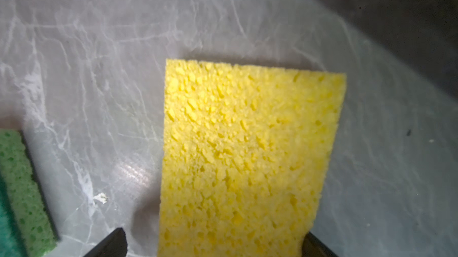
- Before grasping the bright yellow sponge @ (251, 120), what lateral and vertical alignment move is needed?
A: 1.8 cm to the right and 6.1 cm down B: 1.8 cm to the right and 6.1 cm up
- B
- how far till the fingertips are even with the bright yellow sponge @ (251, 120)
- 1.0 cm.
- Say whether the green sponge @ (13, 233) is left of the gripper.
A: Yes B: No
- A
